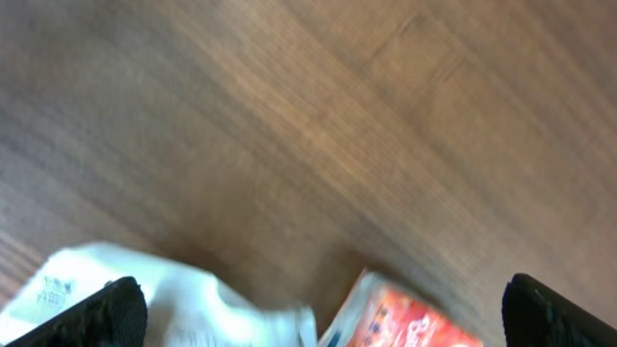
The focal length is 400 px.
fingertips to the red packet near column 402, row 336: 5 inches
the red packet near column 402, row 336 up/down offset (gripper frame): 4 inches down
